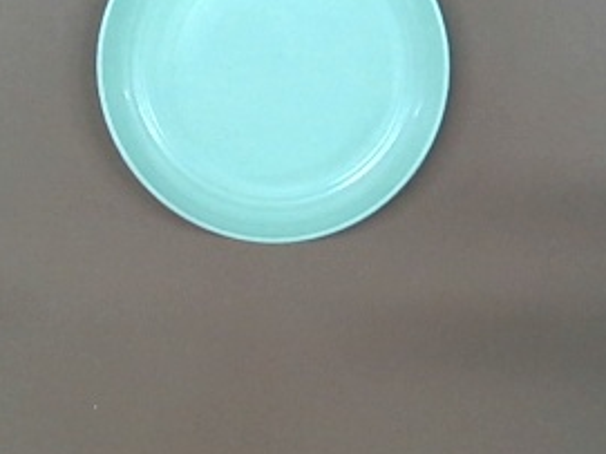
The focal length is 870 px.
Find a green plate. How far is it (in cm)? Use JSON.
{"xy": [273, 65], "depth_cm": 50.9}
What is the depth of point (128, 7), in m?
0.487
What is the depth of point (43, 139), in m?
0.525
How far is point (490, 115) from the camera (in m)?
0.521
